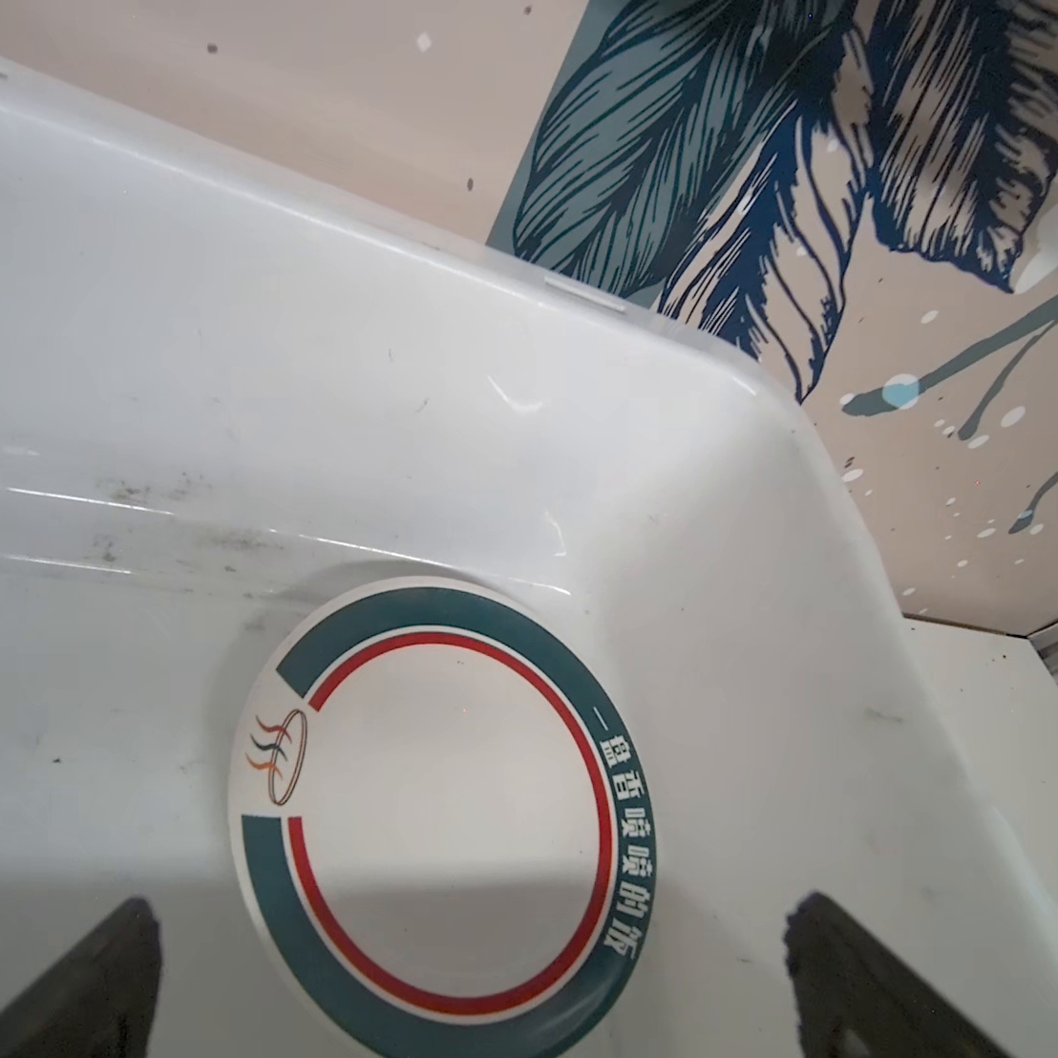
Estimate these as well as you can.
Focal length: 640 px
teleop here, will the green-and-red-rimmed plate fit between the pads at 30 cm open? True or false?
true
